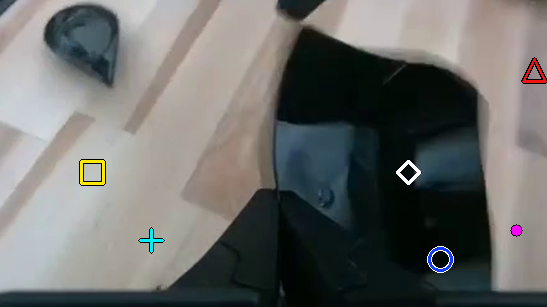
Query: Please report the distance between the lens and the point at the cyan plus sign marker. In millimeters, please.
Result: 212
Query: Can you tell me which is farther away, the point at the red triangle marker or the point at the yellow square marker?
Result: point at the red triangle marker
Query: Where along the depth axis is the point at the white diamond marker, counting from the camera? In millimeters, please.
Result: 239
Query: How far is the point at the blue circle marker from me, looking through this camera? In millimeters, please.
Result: 215
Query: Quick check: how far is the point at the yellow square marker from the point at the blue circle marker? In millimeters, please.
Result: 193
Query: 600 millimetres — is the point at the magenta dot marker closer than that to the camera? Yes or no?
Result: Yes.
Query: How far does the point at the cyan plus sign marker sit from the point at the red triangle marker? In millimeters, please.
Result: 272
